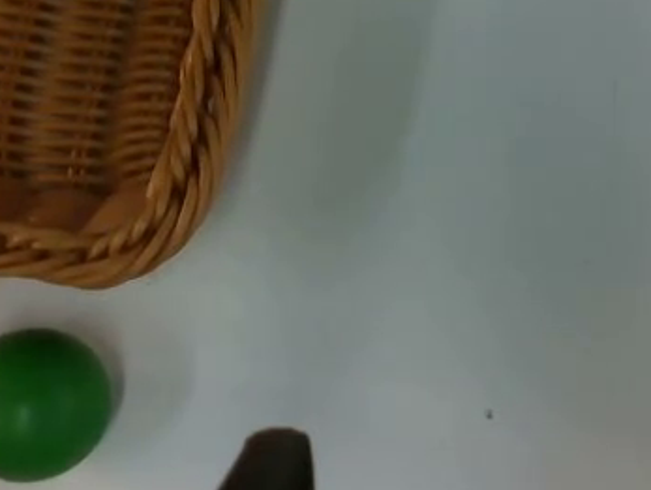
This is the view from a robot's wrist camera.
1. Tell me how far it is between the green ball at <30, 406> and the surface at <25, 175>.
7.8 centimeters
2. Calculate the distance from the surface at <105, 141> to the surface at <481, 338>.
13.2 centimeters
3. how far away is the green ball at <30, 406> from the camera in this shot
32.4 centimeters
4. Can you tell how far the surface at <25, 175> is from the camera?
36.2 centimeters
